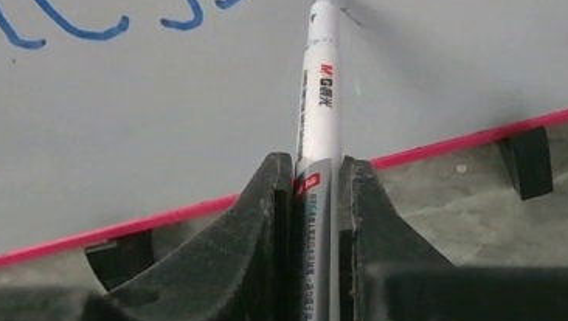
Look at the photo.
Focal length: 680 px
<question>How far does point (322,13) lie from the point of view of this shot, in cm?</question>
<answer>18.0 cm</answer>
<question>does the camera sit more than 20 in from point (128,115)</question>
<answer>no</answer>
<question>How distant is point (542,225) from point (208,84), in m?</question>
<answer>0.144 m</answer>
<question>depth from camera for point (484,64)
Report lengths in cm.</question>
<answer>20.8 cm</answer>
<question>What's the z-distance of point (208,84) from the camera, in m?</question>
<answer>0.212 m</answer>
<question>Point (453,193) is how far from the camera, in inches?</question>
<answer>10.6 in</answer>
